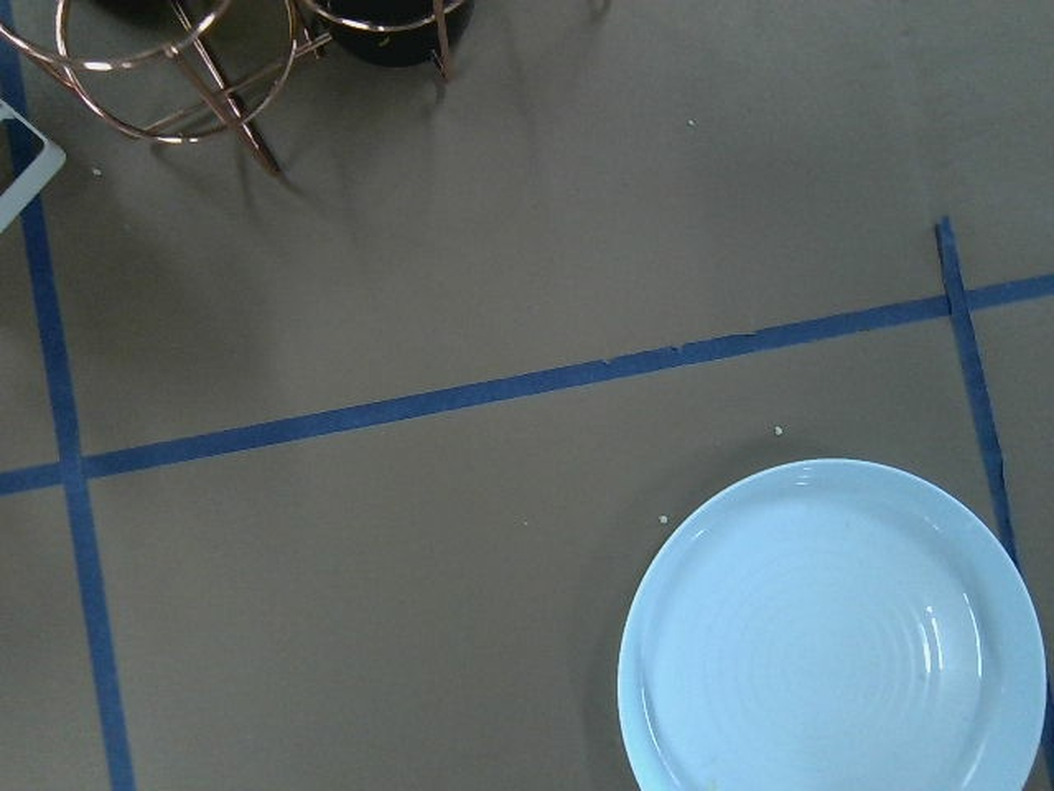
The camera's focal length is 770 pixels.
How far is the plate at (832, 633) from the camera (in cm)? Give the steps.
True span: about 18.1 cm
Edge pixels: (626, 625), (1036, 625)
Apparent span = 1036 - 626 = 410 px
Depth = focal length * true span / apparent span = 770 * 18.1 / 410 = 34.0 cm
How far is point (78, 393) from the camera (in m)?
0.327
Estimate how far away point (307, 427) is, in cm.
33.2
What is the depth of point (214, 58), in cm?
33.7
